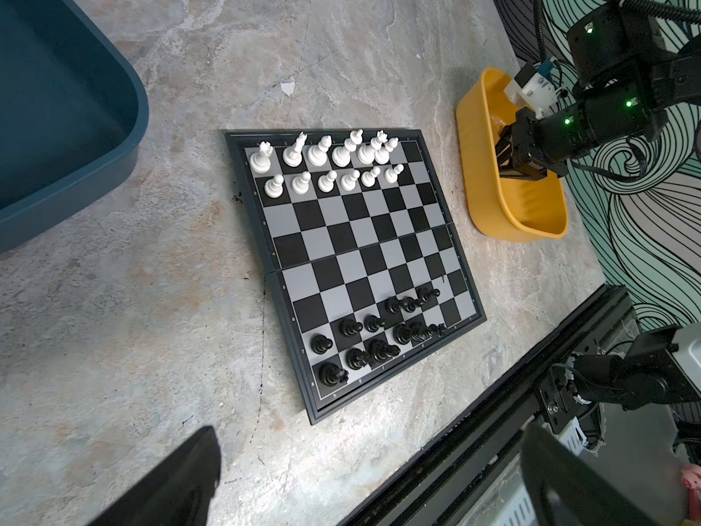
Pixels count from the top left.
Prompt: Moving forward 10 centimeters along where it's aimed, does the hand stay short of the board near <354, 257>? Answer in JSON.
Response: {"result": true}

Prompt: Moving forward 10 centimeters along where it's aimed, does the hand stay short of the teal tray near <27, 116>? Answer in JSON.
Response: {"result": true}

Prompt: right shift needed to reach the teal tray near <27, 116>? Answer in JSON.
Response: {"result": false}

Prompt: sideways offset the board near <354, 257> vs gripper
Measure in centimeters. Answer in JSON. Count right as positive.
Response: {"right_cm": -1.2}

